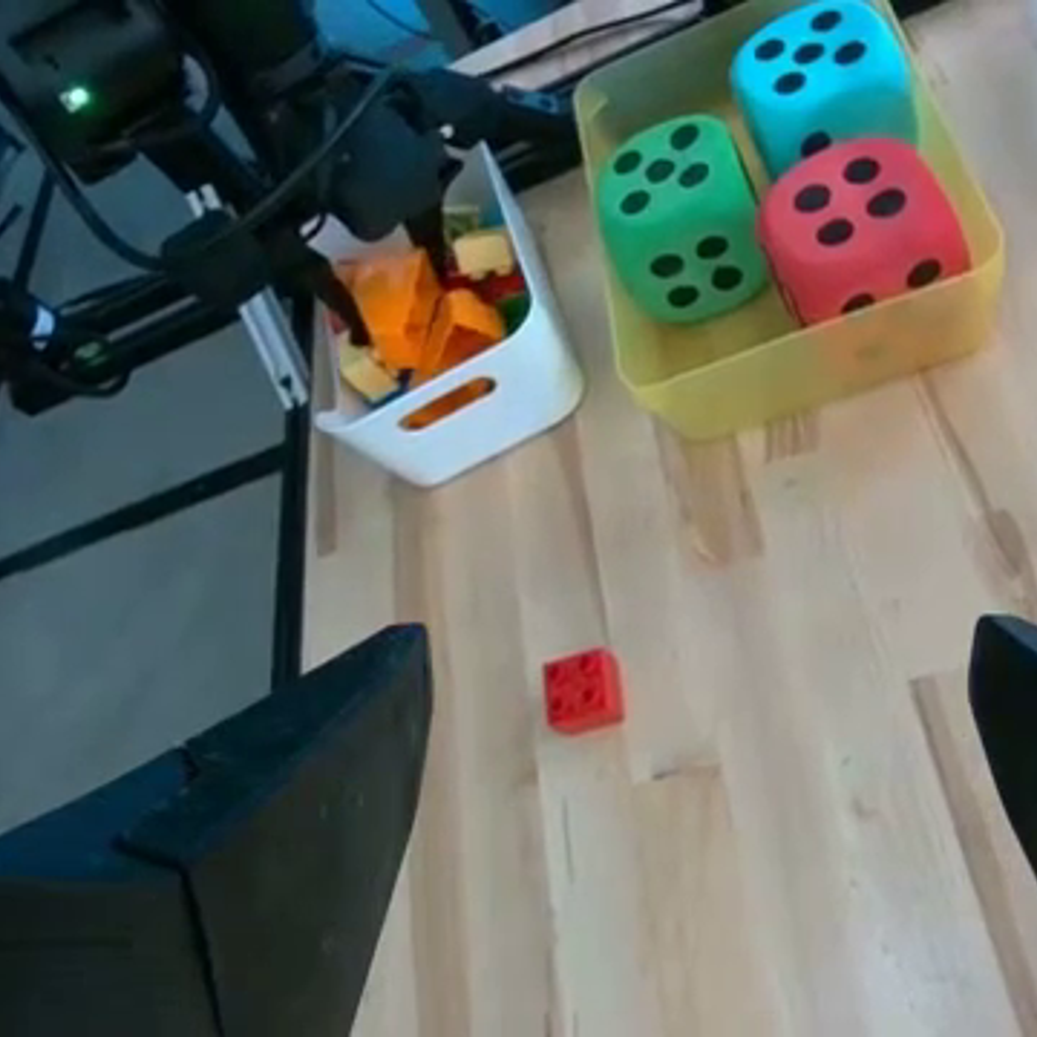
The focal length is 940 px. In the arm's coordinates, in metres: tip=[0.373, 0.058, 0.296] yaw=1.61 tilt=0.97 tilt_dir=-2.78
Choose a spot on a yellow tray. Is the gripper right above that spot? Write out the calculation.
Yellow tray: pixel (943, 341)
Where the gripper would land: (1010, 947)
Error right in the picture ≈ 0.022 m (as if seen from straight overhead; perspective puts the point's pixel left of the landing spot)
Error up in the picture ≈ 0.263 m
Picture right, in the arm's axes = (cos(yaw), sin(yaw)) = (cos(1.61), sin(1.61)) = (-0.039, 0.999)
Picture up, in the arm's axes = (-sin(yaw), cos(yaw)) = (-0.999, -0.039)
Move = error right × picture right + error up × picture up = 0.022 × (-0.039, 0.999) + 0.263 × (-0.999, -0.039) = (-0.264, 0.012) m
New position = tip + move = (0.373, 0.058) + (-0.264, 0.012) = (0.109, 0.070) m
Length of the move = √((-0.264)² + 0.012²) = 0.264 m
Lined up (within 0.02 m)? 0.264 ≥ 0.02, so no
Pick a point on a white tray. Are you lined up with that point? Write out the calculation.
White tray: pixel (473, 410)
Where the gripper would land: (1010, 947)
Error right in the picture ≈ -0.217 m
Error up in the picture ≈ 0.270 m
Picture right, in the arm's axes = (cos(yaw), sin(yaw)) = (cos(1.61), sin(1.61)) = (-0.039, 0.999)
Picture up, in the arm's axes = (-sin(yaw), cos(yaw)) = (-0.999, -0.039)
Move = error right × picture right + error up × picture up = -0.217 × (-0.039, 0.999) + 0.270 × (-0.999, -0.039) = (-0.261, -0.227) m
New position = tip + move = (0.373, 0.058) + (-0.261, -0.227) = (0.112, -0.169) m
Length of the move = √((-0.261)² + (-0.227)²) = 0.346 m
Lined up (within 0.02 m)? 0.346 ≥ 0.02, so no
